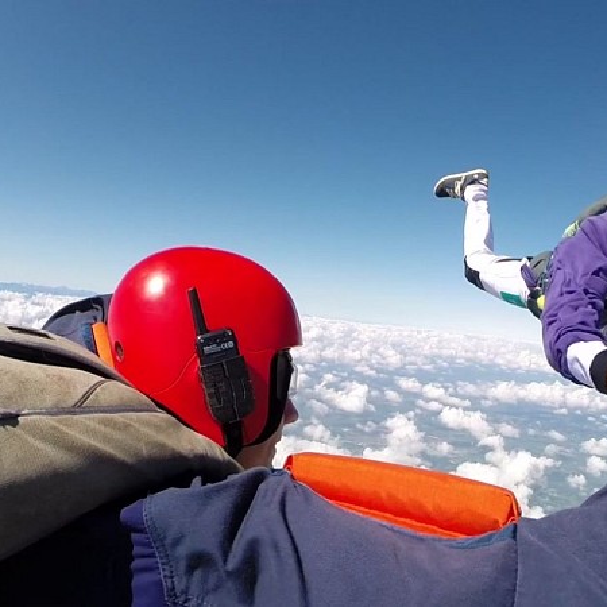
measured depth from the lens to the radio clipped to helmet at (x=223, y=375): 0.79 m.
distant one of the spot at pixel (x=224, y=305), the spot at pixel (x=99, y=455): The spot at pixel (x=224, y=305).
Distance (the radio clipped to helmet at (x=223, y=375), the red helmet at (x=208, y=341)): 0.05 m.
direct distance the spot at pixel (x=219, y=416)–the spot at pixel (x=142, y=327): 0.16 m.
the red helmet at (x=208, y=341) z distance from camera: 0.80 m.
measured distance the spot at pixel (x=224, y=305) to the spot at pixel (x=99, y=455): 0.33 m.
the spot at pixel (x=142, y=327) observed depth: 0.84 m.
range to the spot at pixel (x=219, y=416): 0.79 m.
